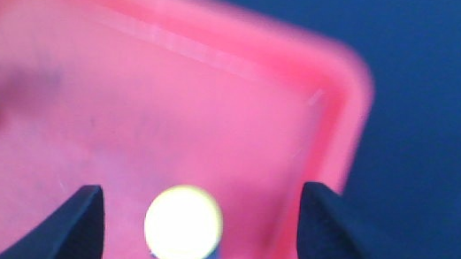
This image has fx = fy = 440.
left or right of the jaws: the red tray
Left, as far as I can tell.
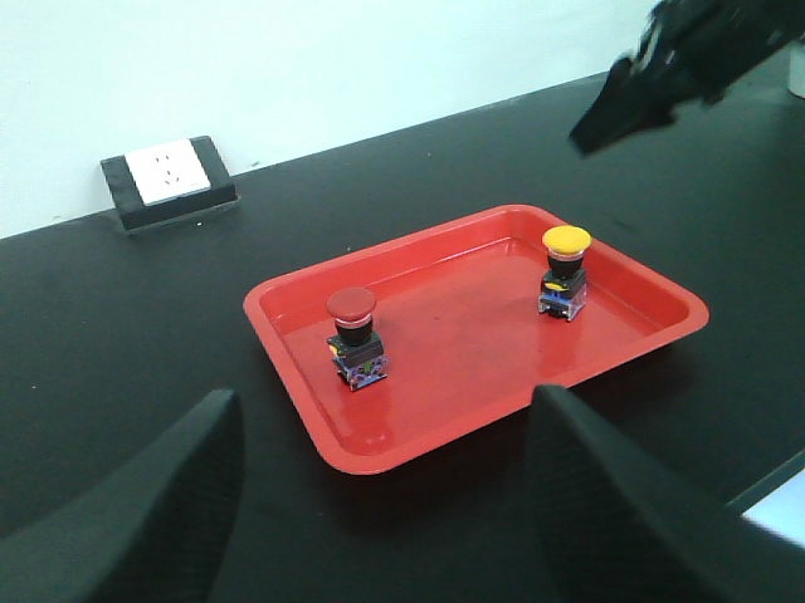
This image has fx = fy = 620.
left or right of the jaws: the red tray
Right, as far as I can tell.
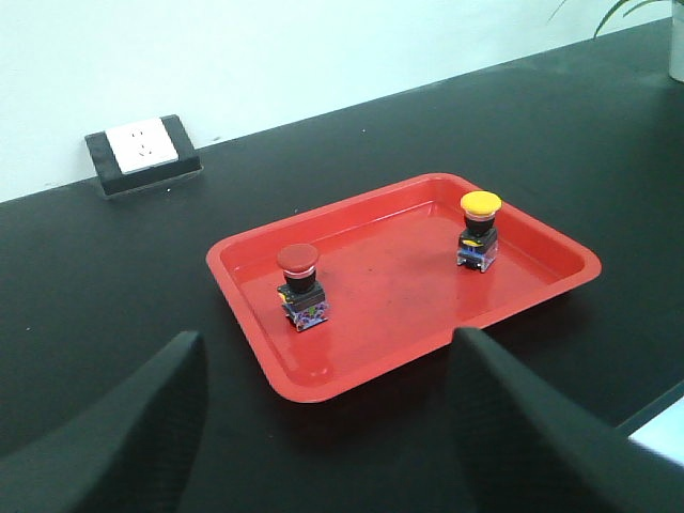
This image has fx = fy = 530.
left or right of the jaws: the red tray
Right, as far as I can tell.
